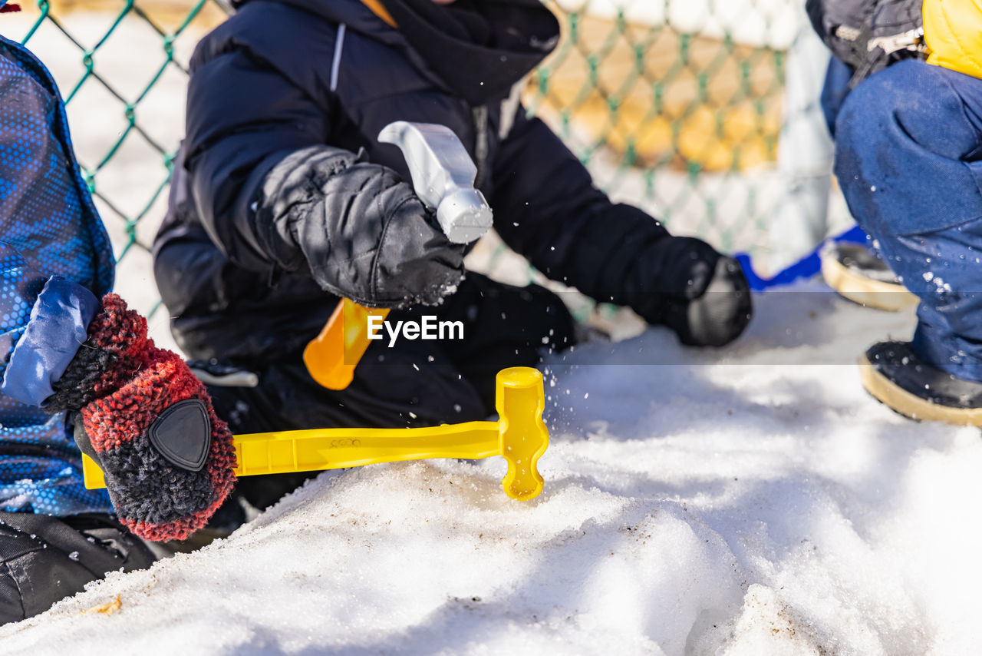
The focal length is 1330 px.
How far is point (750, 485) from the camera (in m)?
1.056
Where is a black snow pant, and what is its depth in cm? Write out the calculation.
Pixel: (403, 372)
Opposite edges: (235, 432), (568, 311)
Apparent span = sqrt((568 - 235)^2 + (432 - 311)^2) = 354 px
Real span: about 31.3 cm
Depth = focal length * real span / apparent span = 1330 * 31.3 / 354 = 117.6 cm
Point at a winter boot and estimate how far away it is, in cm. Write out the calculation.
Pixel: (863, 277)
Opposite edges: (821, 251), (909, 306)
Apparent span = sqrt((909 - 821)^2 + (306 - 251)^2) = 104 px
Real span: about 11.9 cm
Depth = focal length * real span / apparent span = 1330 * 11.9 / 104 = 152.2 cm
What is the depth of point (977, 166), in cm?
110.5
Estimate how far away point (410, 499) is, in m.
0.987
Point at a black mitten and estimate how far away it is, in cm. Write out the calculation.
Pixel: (660, 276)
Opposite edges: (578, 234), (749, 319)
Apparent span = sqrt((749 - 578)^2 + (319 - 234)^2) = 191 px
Real span: about 19.5 cm
Depth = focal length * real span / apparent span = 1330 * 19.5 / 191 = 135.8 cm
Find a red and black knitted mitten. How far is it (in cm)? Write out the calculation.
Pixel: (146, 426)
Opposite edges: (94, 319), (196, 528)
Apparent span = sqrt((196 - 94)^2 + (528 - 319)^2) = 233 px
Real span: about 15.6 cm
Depth = focal length * real span / apparent span = 1330 * 15.6 / 233 = 89.0 cm
